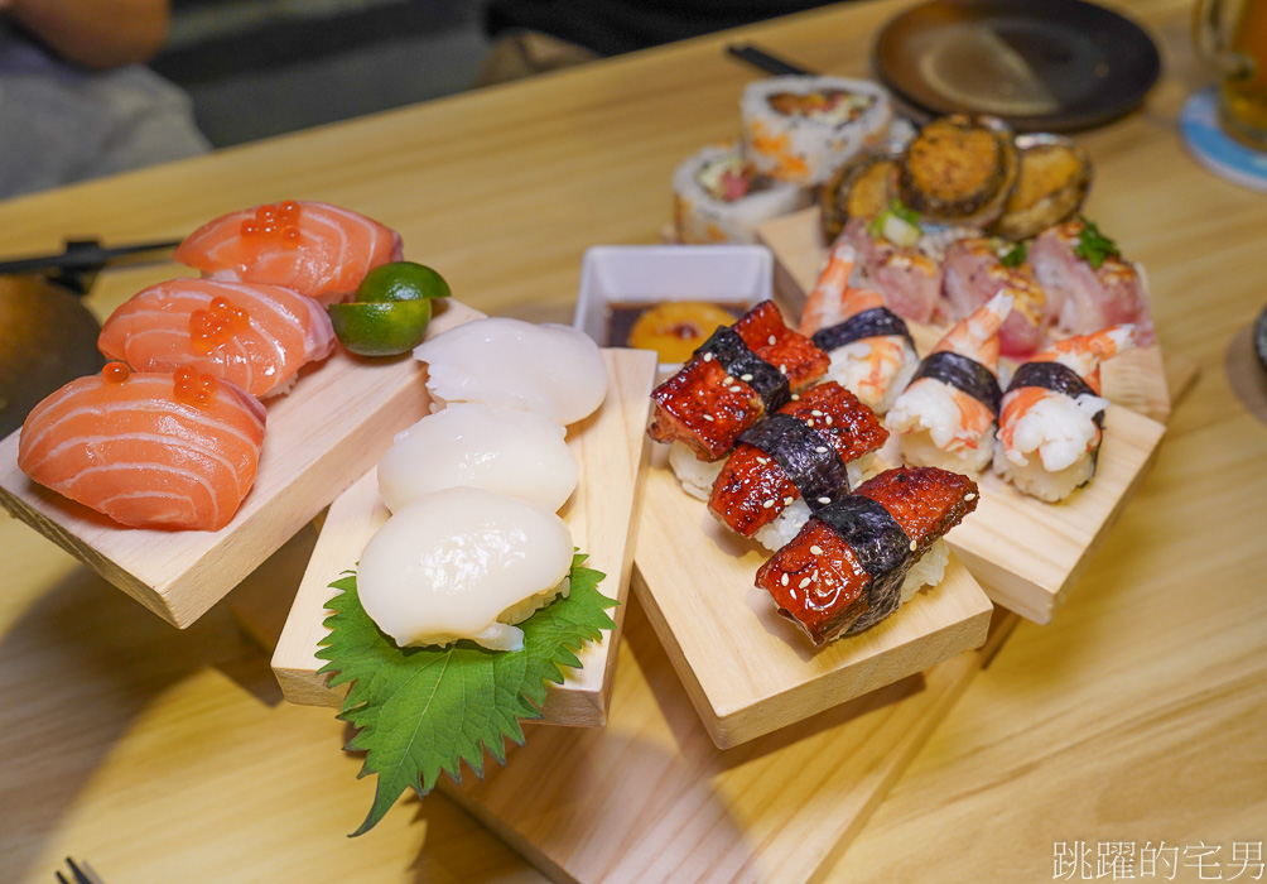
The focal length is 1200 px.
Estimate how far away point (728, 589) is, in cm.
36.2
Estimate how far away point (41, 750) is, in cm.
41.8
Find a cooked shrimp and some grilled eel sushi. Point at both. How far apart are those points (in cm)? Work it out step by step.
Cooked shrimp: pixel (861, 344), depth ≈ 40.8 cm
Grilled eel sushi: pixel (868, 551), depth ≈ 33.0 cm
Offset across the image ≈ 6.4 cm
Depth offset = 40.8 - 33.0 = 7.8 cm
Total distance = √(offset across the image² + depth offset²) = √(6.4² + 7.8²) = 10.1 cm
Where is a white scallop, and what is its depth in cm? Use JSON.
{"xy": [462, 568], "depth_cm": 31.5}
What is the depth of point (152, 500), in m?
0.332
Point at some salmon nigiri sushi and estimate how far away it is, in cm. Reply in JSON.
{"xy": [147, 447], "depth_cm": 33.6}
